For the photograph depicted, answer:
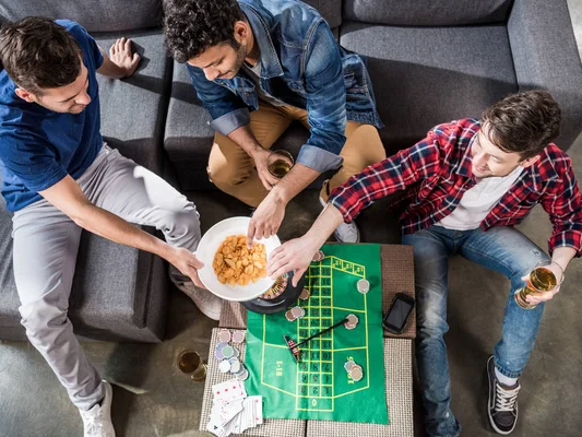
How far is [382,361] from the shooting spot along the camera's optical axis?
1.71 m

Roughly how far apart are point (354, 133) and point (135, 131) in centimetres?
96

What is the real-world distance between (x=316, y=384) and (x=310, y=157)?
0.79 metres

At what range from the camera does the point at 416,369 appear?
7.41ft

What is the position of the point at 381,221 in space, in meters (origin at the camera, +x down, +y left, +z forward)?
(0.01, -0.46, 2.57)

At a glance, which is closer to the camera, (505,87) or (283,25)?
(283,25)

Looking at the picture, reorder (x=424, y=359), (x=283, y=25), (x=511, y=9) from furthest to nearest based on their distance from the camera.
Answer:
(x=511, y=9), (x=424, y=359), (x=283, y=25)

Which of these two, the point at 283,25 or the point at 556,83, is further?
the point at 556,83

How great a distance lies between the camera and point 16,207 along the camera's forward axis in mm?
1981

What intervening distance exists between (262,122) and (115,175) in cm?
65

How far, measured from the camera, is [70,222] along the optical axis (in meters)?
2.00

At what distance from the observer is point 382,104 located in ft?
7.49

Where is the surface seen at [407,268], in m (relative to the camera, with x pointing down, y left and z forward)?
(0.18, -0.42, 1.84)

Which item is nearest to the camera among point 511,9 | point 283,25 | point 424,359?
point 283,25

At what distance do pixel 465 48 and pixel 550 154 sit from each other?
0.85 meters

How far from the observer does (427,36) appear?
7.98 ft

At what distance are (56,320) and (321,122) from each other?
4.03 ft

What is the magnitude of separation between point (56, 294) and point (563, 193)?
1.87 metres

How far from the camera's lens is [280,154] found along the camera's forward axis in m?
2.04

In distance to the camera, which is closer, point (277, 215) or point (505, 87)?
point (277, 215)

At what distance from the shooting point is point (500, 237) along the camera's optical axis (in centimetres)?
202

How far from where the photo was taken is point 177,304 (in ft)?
8.02

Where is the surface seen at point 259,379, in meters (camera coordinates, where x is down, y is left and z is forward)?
(0.53, 0.10, 1.69)
